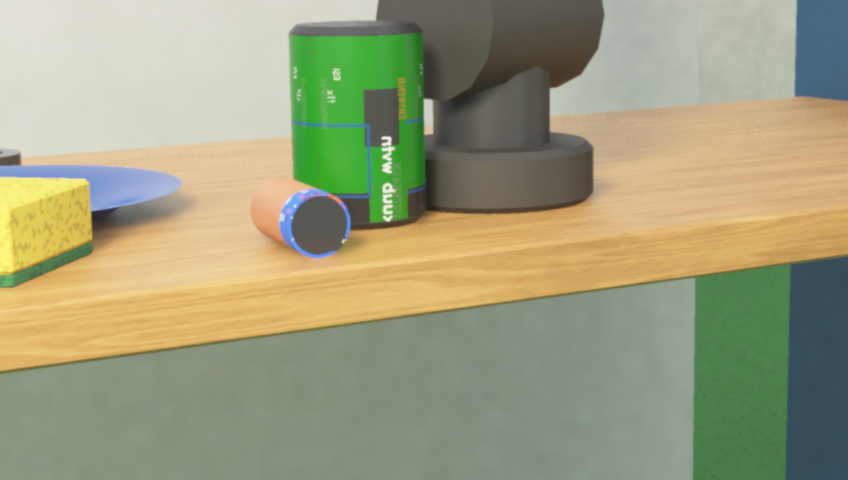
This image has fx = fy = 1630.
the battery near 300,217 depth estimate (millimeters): 804
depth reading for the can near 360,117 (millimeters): 872
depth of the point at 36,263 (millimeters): 777
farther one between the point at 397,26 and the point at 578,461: point at 578,461
